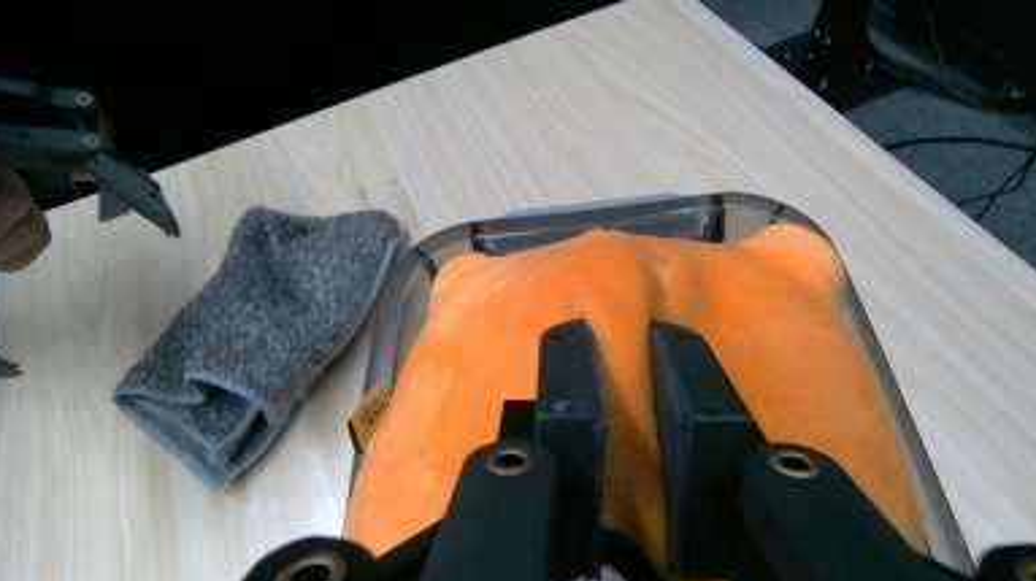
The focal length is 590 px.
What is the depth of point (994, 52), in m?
1.327
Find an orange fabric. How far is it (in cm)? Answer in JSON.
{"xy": [753, 290], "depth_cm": 10.9}
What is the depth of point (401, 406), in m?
0.101
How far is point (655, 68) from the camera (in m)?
0.482
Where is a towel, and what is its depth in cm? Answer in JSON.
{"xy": [250, 371], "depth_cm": 29.0}
